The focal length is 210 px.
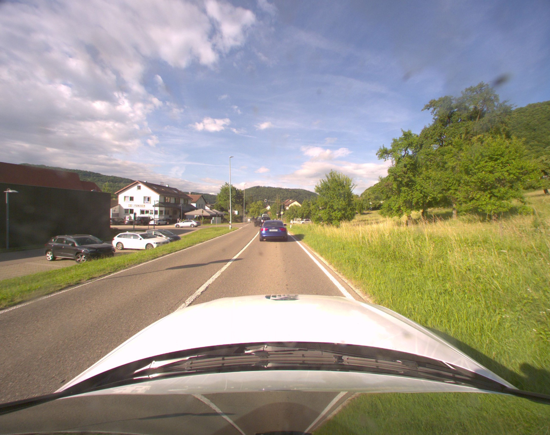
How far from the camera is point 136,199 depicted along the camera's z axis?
162 ft

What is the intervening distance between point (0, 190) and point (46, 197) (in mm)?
3008

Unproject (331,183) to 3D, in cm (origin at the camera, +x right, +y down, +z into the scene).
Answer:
(600, -372, 2343)

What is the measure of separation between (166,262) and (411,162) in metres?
18.7

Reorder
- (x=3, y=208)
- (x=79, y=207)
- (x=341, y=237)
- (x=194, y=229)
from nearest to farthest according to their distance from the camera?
(x=341, y=237) → (x=3, y=208) → (x=79, y=207) → (x=194, y=229)

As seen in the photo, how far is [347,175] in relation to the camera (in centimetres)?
2417

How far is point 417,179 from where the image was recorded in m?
17.6

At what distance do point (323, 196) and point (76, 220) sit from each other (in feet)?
93.3

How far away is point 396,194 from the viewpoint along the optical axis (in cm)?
1964

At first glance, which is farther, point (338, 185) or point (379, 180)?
point (338, 185)

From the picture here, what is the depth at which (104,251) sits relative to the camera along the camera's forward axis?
13.5 metres

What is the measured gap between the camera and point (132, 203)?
4937 cm

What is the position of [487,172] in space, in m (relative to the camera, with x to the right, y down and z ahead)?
(13.56, -2.78, 13.34)

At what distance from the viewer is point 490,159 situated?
1429 centimetres

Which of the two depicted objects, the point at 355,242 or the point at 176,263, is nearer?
the point at 176,263

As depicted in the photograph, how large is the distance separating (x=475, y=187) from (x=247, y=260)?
18034 mm

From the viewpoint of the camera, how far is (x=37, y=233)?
19828 mm

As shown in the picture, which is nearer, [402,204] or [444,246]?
[444,246]

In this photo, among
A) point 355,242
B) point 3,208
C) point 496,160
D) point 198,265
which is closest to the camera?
point 198,265

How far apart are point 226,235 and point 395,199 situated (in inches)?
623

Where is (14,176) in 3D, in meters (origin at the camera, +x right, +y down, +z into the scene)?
(-65.77, -9.69, 51.25)

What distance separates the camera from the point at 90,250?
42.1ft

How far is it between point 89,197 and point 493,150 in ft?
126
